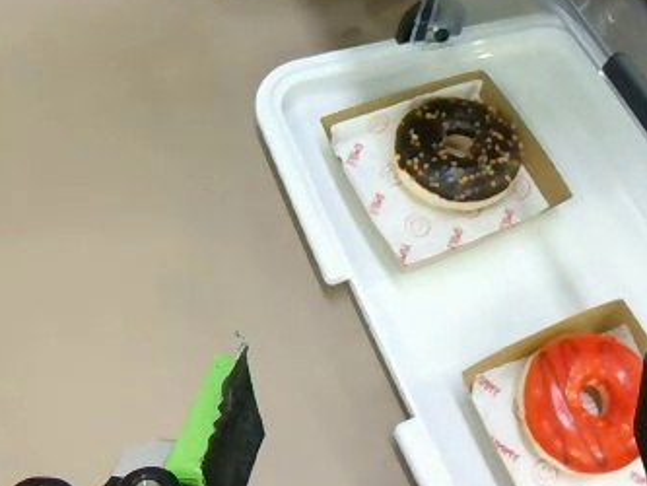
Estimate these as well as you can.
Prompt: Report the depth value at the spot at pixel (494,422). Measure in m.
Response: 0.421 m.

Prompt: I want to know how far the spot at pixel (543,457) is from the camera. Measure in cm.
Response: 41.5 cm.

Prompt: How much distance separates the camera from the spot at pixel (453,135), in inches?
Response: 19.6 in.

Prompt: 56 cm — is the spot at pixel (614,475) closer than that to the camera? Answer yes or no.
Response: Yes.

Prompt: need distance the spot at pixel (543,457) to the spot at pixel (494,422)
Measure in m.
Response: 0.039 m.

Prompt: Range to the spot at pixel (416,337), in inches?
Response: 17.9 in.

